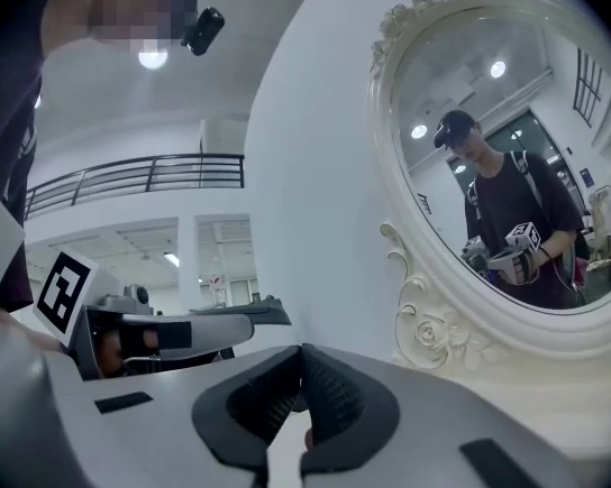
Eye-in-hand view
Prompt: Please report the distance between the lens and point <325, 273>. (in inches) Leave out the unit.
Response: 25.8

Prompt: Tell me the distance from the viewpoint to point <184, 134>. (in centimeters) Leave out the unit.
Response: 288.5

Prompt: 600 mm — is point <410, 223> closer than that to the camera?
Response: yes

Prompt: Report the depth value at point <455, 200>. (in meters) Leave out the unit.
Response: 0.248

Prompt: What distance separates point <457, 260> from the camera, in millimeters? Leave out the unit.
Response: 229

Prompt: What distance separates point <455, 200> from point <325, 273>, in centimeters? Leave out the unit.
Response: 49.3

